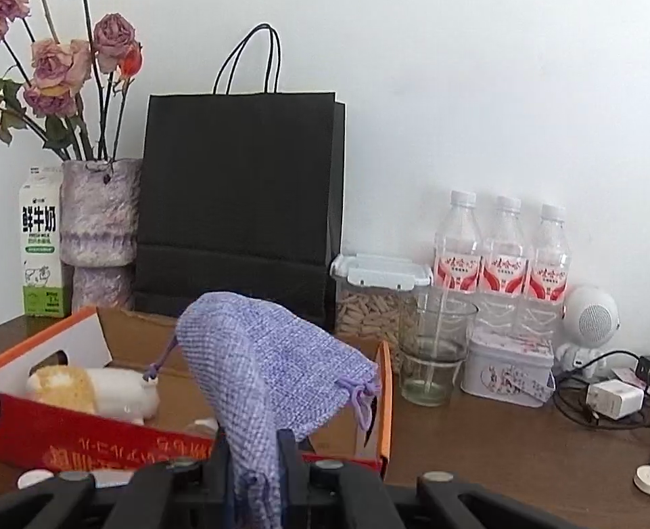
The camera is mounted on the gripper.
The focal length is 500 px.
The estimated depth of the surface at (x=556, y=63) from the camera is 60.3 centimeters.
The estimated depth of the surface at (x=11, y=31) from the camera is 71.8 centimeters.
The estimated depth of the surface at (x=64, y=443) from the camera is 30.8 centimeters.
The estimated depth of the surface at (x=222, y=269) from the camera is 61.4 centimeters.
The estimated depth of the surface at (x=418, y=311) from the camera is 56.8 centimeters.
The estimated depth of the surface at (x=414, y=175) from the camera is 66.5 centimeters.
